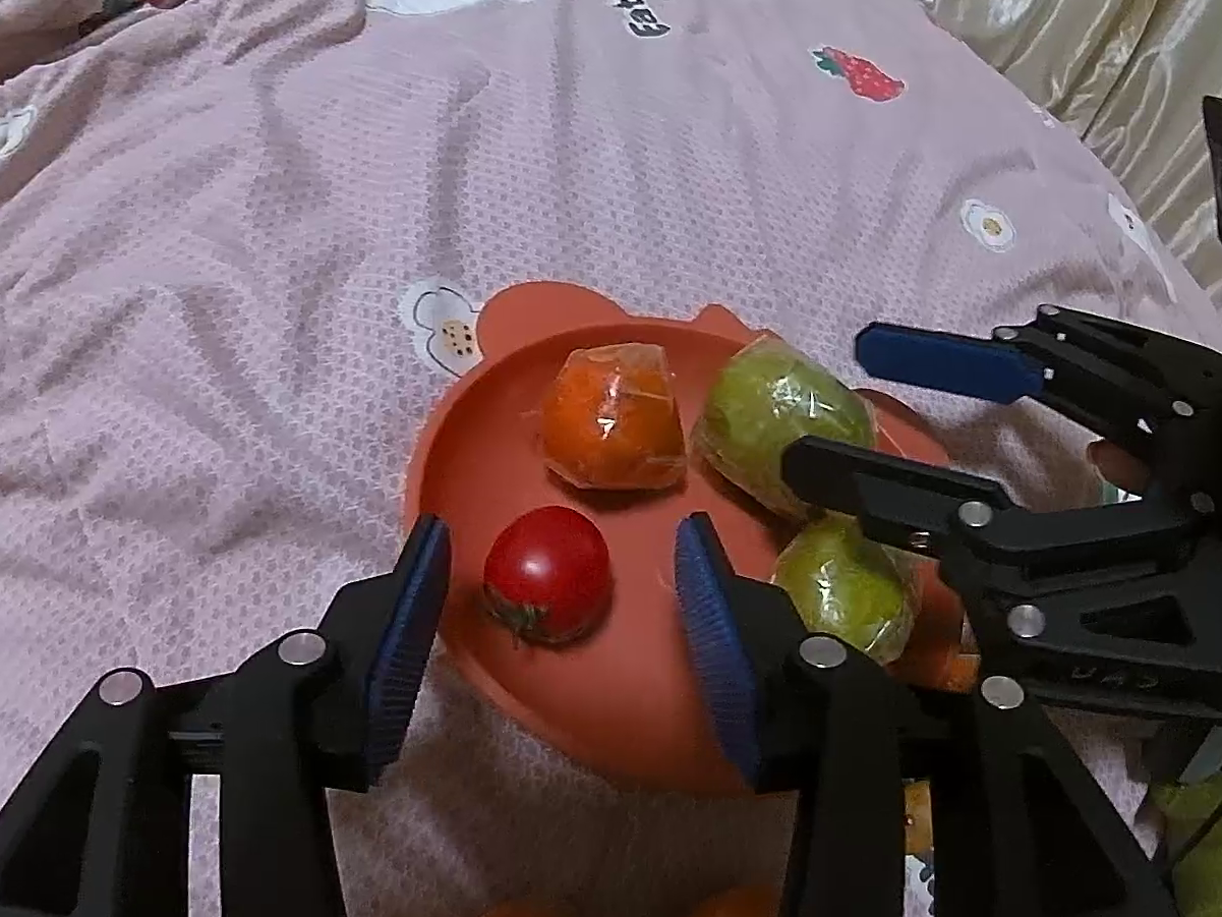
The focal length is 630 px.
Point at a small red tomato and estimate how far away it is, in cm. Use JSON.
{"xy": [545, 578], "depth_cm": 13.3}
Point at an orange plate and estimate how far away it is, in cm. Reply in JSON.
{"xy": [619, 698], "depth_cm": 14.1}
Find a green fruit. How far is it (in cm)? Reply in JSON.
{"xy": [771, 395], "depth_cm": 16.3}
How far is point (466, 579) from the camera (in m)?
0.143
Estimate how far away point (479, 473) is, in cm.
15.9
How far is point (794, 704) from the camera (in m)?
0.070
